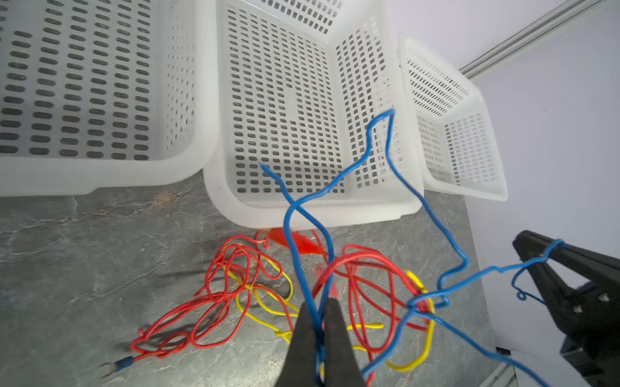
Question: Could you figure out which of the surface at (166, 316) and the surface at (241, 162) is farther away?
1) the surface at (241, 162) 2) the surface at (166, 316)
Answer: 1) the surface at (241, 162)

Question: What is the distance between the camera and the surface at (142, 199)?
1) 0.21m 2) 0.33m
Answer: 1) 0.21m

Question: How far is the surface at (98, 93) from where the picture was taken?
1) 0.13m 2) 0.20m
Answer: 2) 0.20m

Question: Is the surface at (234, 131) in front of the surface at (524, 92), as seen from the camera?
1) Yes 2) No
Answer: 1) Yes

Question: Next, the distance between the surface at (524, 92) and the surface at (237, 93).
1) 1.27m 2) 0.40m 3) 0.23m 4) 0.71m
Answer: 4) 0.71m

